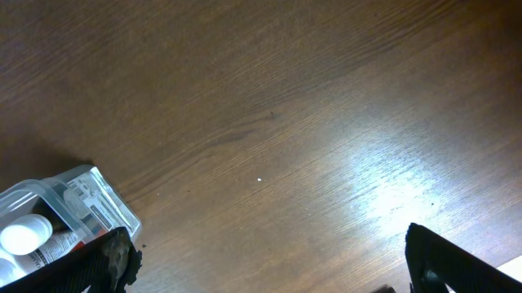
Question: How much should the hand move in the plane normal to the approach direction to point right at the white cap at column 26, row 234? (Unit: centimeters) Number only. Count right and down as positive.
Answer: (-19.7, 9.0)

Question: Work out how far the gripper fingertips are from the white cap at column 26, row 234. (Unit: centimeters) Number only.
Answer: 23.7

